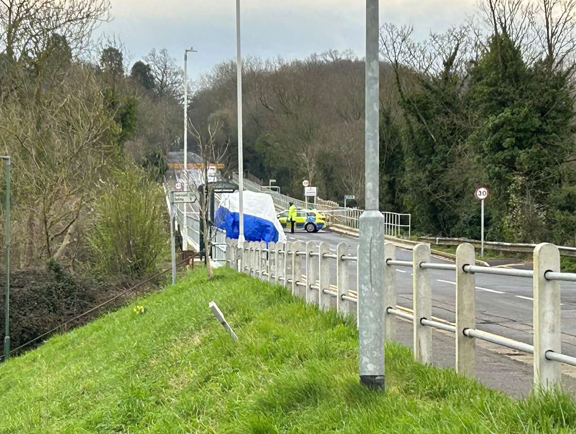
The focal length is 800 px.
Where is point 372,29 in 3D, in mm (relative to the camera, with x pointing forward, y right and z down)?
(7082, 735, -1640)

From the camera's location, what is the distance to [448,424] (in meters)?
5.16

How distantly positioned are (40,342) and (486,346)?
97.8 feet

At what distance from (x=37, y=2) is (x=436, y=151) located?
2581 centimetres

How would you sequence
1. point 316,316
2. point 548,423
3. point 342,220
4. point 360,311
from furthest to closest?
point 342,220 > point 316,316 > point 360,311 > point 548,423

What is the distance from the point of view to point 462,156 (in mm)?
49221

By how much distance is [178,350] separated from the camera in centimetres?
1351

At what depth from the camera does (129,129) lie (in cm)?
5942

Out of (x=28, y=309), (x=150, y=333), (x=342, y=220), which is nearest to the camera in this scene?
(x=150, y=333)

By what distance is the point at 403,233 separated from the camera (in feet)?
183

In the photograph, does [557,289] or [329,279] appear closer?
[557,289]

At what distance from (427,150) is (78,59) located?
22.9m

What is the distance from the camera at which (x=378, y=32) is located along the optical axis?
7305 millimetres

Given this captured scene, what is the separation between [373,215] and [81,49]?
36.6 meters

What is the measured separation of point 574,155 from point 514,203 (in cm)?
332

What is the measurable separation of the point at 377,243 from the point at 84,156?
113ft

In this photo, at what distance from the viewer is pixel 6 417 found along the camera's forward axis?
17.5 meters

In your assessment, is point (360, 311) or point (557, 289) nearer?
point (557, 289)

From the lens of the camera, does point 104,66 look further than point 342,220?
No

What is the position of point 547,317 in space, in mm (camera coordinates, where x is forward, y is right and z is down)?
(5417, 1740, 679)

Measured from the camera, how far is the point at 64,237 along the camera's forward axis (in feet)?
138

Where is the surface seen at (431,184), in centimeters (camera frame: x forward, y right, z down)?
(5093, 905, -207)

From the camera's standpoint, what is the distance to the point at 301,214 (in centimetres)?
6243
